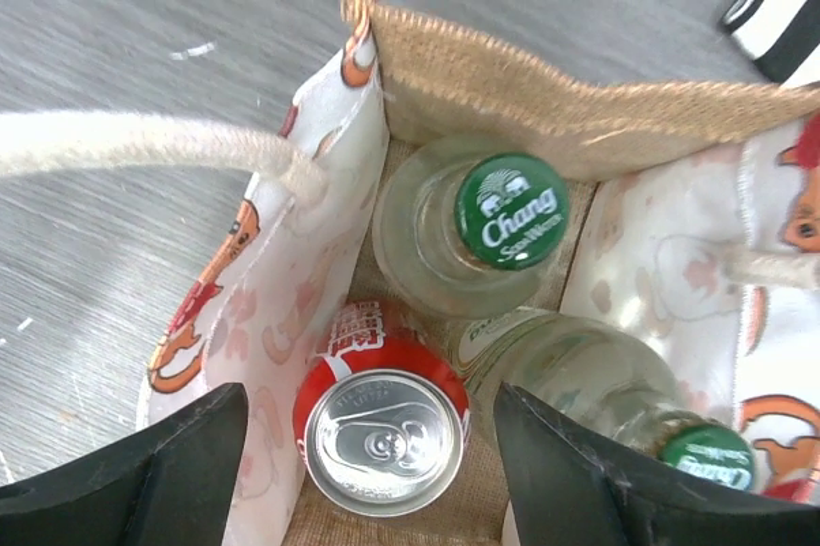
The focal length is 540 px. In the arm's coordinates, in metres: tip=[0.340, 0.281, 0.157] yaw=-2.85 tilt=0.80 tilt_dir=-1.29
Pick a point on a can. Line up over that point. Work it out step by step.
Can: pixel (382, 405)
Going straight down, the gripper lands at: (369, 380)
Offset right in the picture ~ 0.004 m
Offset up in the picture ~ -0.008 m
Picture right, in the arm's axes = (cos(yaw), sin(yaw)) = (cos(-2.85), sin(-2.85)) = (-0.958, -0.287)
Picture up, in the arm's axes = (-sin(yaw), cos(yaw)) = (0.287, -0.958)
Move = offset right * picture right + offset up * picture up = 0.004 * (-0.958, -0.287) + (-0.008) * (0.287, -0.958) = (-0.006, 0.007) m
Target = tip + move = (0.340, 0.281) + (-0.006, 0.007) = (0.334, 0.288) m
Distance to move = sqrt((-0.006)**2 + 0.007**2) = 0.009 m
Lined up already (within 0.02 m)? 0.009 < 0.02, so yes
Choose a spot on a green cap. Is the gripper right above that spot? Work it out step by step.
Green cap: pixel (512, 198)
Going straight down, the gripper lands at: (369, 380)
Offset right in the picture ~ 0.033 m
Offset up in the picture ~ 0.050 m
Picture right, in the arm's axes = (cos(yaw), sin(yaw)) = (cos(-2.85), sin(-2.85)) = (-0.958, -0.287)
Picture up, in the arm's axes = (-sin(yaw), cos(yaw)) = (0.287, -0.958)
Move = offset right * picture right + offset up * picture up = 0.033 * (-0.958, -0.287) + 0.050 * (0.287, -0.958) = (-0.017, -0.057) m
Target = tip + move = (0.340, 0.281) + (-0.017, -0.057) = (0.323, 0.224) m
Distance to move = sqrt((-0.017)**2 + (-0.057)**2) = 0.059 m
Lined up (within 0.02 m)? 0.059 >= 0.02, so no
